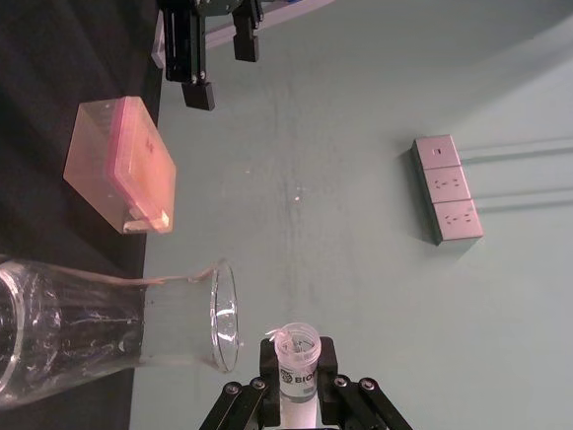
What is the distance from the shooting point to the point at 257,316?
30.08 inches

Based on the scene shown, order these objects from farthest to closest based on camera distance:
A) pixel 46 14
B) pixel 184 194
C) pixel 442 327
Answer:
pixel 184 194 → pixel 442 327 → pixel 46 14

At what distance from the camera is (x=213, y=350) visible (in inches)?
5.29

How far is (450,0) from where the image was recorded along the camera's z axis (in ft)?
3.611

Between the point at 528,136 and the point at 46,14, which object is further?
the point at 528,136

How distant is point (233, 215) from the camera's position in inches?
33.51

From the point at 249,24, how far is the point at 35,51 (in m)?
0.161

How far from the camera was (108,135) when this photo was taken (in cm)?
31.5

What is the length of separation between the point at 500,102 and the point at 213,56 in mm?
743

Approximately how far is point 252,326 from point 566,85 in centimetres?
94.9

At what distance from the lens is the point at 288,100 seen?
97.6 centimetres

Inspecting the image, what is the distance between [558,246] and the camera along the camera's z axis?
800mm

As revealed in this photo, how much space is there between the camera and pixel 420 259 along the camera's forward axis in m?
0.798

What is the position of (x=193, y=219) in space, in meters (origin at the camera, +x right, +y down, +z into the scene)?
(-0.204, 0.010, 0.851)

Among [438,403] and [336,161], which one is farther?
[336,161]

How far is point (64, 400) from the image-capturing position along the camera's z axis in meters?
0.292

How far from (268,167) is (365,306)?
0.374m

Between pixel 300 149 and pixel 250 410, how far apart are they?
825 millimetres

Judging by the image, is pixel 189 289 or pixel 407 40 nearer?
pixel 189 289

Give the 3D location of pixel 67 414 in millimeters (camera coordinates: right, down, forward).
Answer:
(-168, 154, 293)

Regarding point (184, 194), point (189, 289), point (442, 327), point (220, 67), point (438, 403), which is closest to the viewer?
point (189, 289)

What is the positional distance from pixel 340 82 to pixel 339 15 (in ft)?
0.809

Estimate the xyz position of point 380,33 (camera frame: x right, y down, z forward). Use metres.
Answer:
(0.256, -0.498, 1.060)
